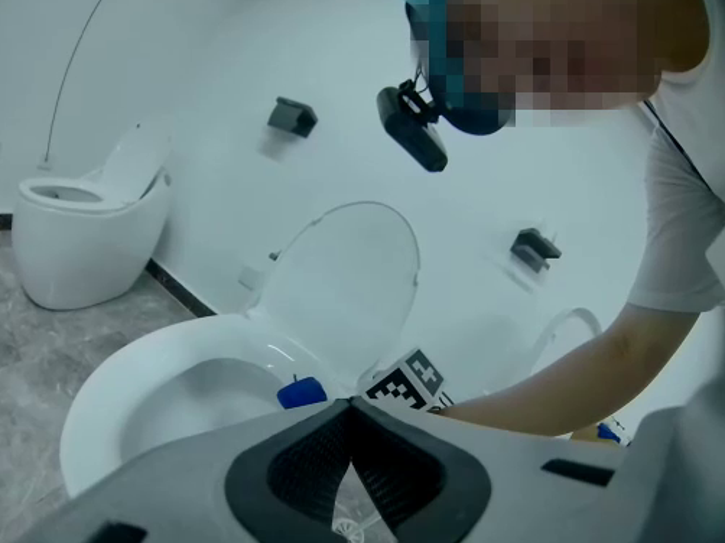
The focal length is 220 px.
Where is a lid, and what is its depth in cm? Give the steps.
Location: (340, 290)
Edges: (297, 239), (403, 323)
Apparent size = sqrt((403 - 297)^2 + (323 - 239)^2) = 135 px
Physical size: about 33.8 cm
Distance from the camera = focal length * physical size / apparent size = 220 * 33.8 / 135 = 55.1 cm
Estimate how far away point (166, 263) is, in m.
1.018
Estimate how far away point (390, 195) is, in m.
0.795
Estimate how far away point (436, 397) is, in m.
0.216
